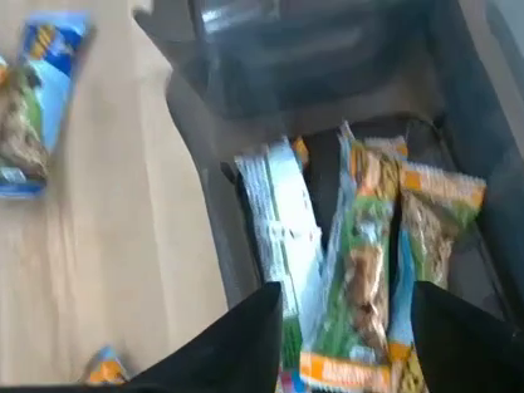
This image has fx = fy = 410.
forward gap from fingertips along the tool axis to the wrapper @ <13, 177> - 12.5cm.
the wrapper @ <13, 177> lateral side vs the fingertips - Left.
